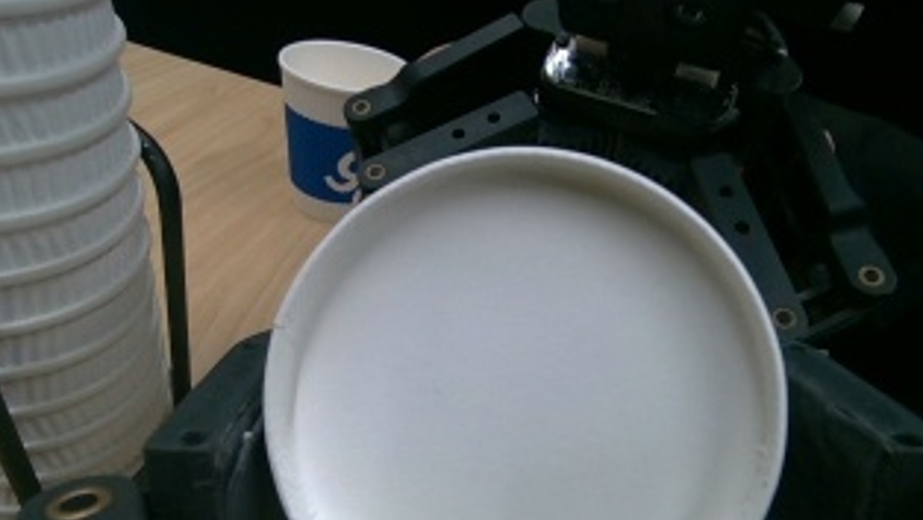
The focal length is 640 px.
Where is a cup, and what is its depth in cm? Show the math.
Position in the image: (324, 163)
Endpoints: (294, 201), (347, 42)
Size in pixels = sqrt((347 - 294)**2 + (201 - 42)**2) = 168 px
Physical size ~ 10.6 cm
Depth = focal length * physical size / size in pixels = 640 * 10.6 / 168 = 40.4 cm
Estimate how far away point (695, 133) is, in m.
0.155
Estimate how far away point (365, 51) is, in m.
0.405
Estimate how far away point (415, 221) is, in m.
0.079
